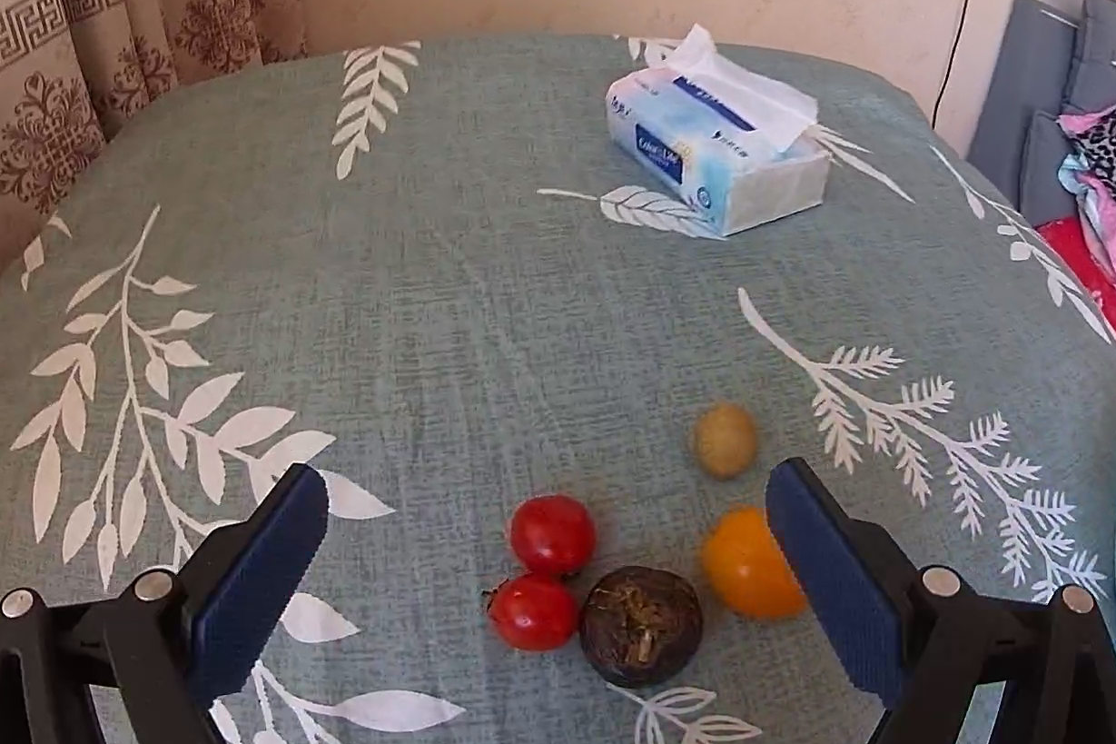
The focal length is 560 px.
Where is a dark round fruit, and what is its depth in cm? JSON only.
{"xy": [640, 629], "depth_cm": 14.4}
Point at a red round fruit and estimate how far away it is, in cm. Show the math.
Pixel: (554, 539)
Endpoints: (508, 535), (595, 535)
Apparent size = 595 - 508 = 87 px
Physical size ≈ 2.8 cm
Distance = focal length · physical size / apparent size = 560 · 2.8 / 87 = 18.0 cm
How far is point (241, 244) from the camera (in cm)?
29.1
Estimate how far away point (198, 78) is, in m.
0.600
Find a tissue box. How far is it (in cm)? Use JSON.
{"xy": [696, 144], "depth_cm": 29.3}
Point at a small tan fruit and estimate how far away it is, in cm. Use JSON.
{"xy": [725, 436], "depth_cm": 19.6}
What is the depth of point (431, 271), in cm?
27.7
